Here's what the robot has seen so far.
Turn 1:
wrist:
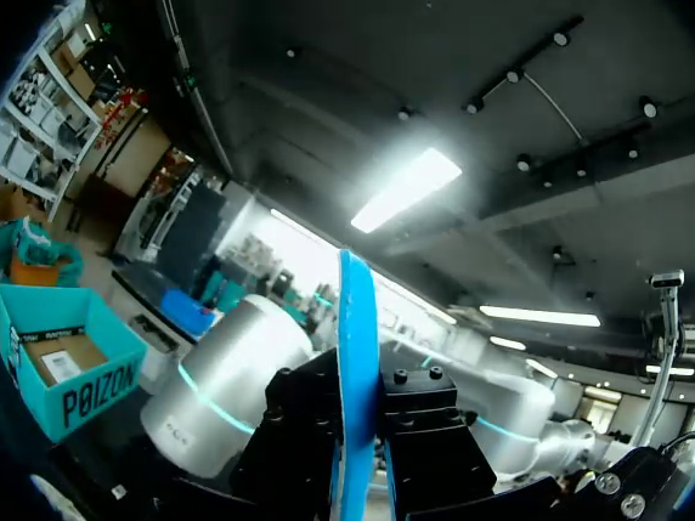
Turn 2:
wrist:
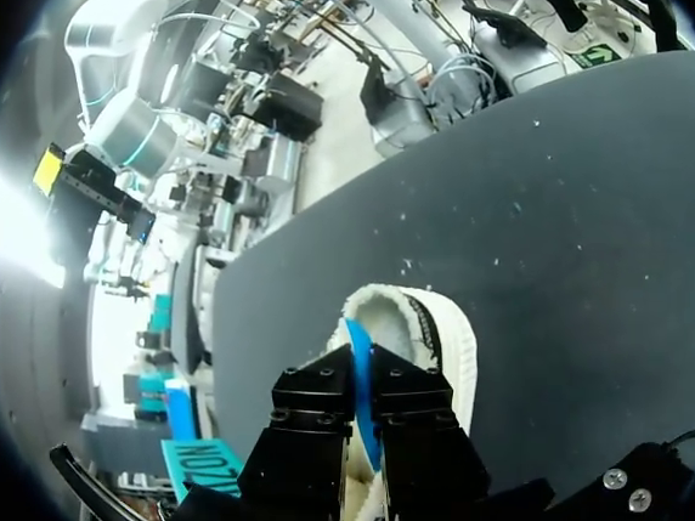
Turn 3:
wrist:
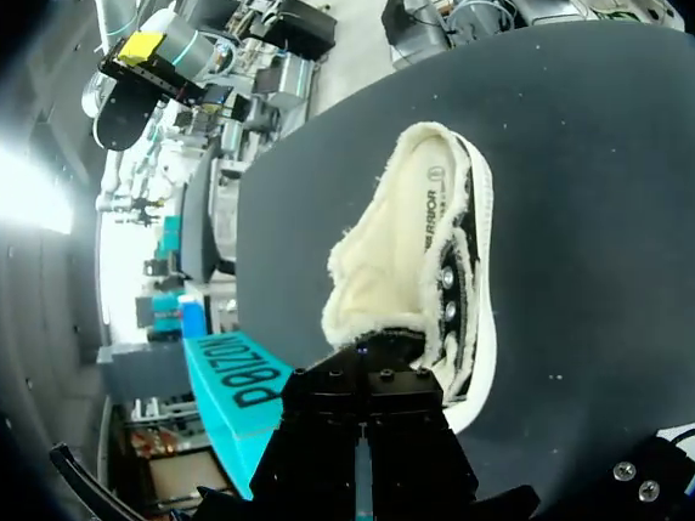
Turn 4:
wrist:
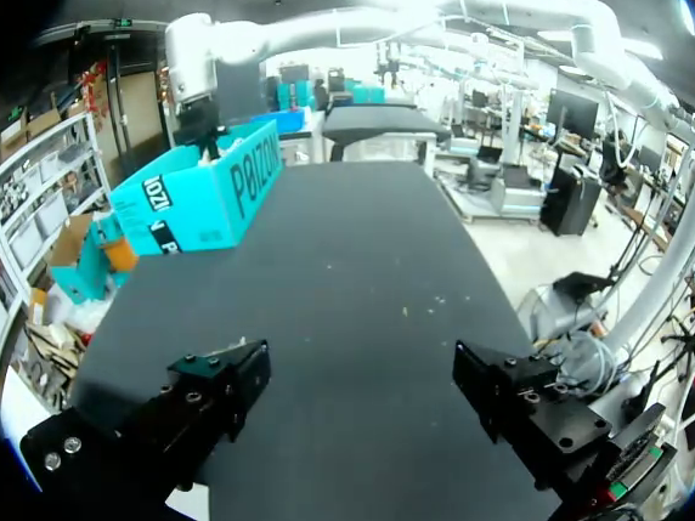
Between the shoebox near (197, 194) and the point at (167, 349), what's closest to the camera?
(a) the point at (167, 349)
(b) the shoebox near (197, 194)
a
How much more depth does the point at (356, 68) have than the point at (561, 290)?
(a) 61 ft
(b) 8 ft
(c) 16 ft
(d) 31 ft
b
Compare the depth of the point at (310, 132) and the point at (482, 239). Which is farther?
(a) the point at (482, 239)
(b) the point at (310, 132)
a
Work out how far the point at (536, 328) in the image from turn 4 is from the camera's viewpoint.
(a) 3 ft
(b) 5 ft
a
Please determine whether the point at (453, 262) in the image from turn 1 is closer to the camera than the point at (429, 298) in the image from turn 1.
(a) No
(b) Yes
b
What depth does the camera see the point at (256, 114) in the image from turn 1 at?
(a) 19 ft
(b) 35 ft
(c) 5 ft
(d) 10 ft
d
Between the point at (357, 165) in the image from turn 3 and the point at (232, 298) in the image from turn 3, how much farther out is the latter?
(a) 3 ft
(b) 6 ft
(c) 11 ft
a
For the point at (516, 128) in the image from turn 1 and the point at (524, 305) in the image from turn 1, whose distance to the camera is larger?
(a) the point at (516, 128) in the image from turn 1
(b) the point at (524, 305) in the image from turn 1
b
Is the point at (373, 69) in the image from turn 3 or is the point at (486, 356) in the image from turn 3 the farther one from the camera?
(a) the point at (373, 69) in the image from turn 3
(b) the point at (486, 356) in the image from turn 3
a
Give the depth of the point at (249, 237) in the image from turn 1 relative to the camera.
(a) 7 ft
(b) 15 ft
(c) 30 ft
b
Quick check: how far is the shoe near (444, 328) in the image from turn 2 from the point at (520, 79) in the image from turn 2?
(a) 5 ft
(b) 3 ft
b
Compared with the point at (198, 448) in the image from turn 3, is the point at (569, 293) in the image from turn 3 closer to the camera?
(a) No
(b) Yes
b
